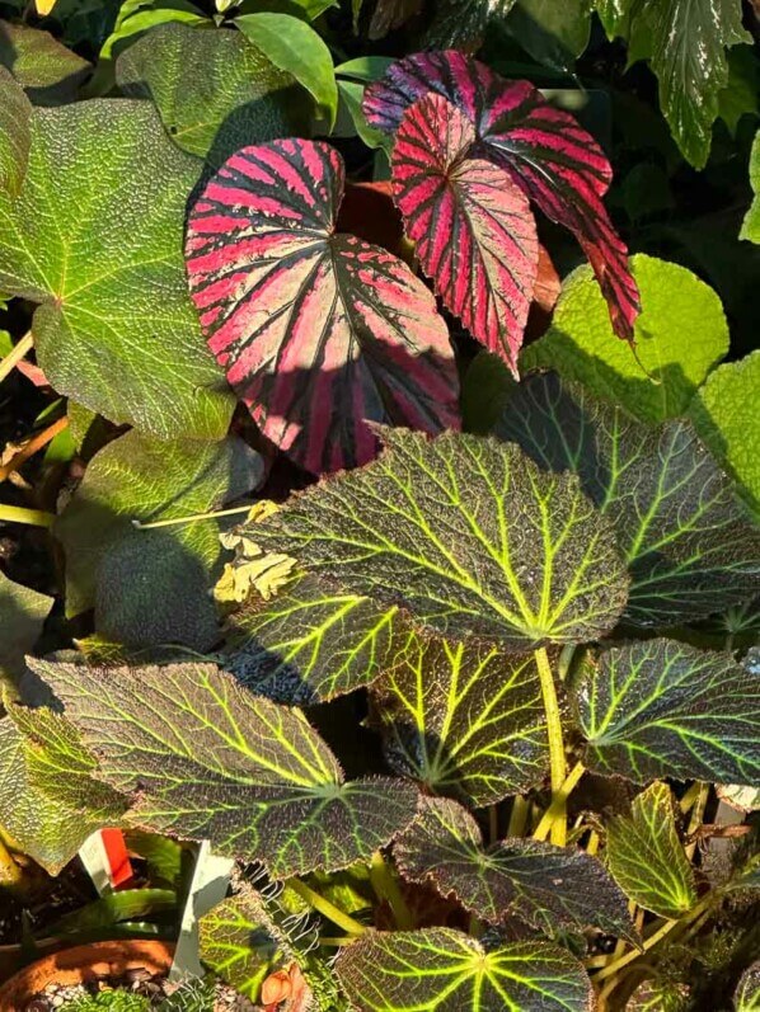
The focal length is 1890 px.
Q1. From the camera, how far is the plant stem seen at (554, 743)? Reply in plain English.
A1. Close to 71.1 cm.

